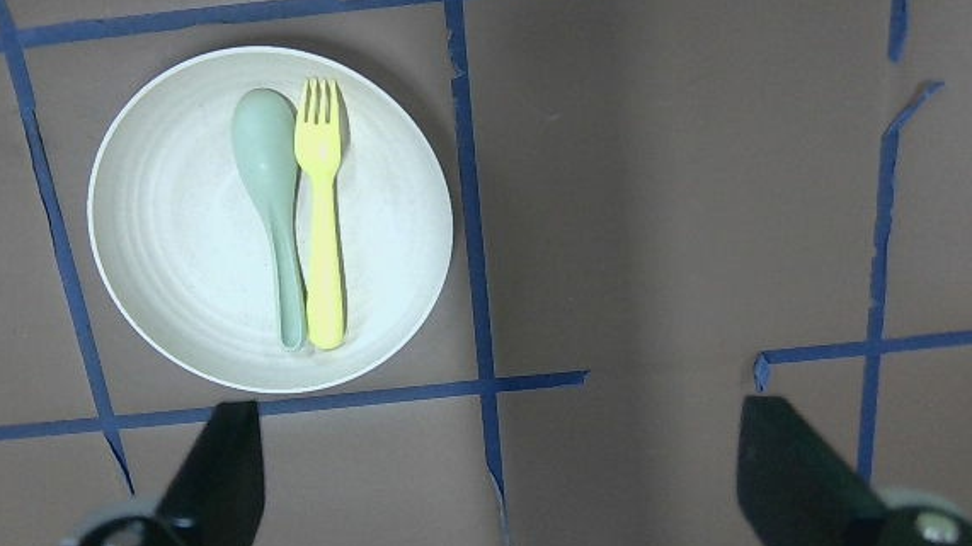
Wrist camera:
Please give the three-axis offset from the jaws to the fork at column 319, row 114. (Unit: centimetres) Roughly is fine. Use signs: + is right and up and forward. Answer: [-8, +4, +28]
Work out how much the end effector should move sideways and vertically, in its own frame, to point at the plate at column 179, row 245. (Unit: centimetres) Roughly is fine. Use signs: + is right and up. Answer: [-17, -4]
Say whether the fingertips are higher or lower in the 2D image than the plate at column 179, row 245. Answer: lower
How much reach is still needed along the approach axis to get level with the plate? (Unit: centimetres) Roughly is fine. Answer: 30
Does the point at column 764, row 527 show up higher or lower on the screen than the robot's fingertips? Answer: lower
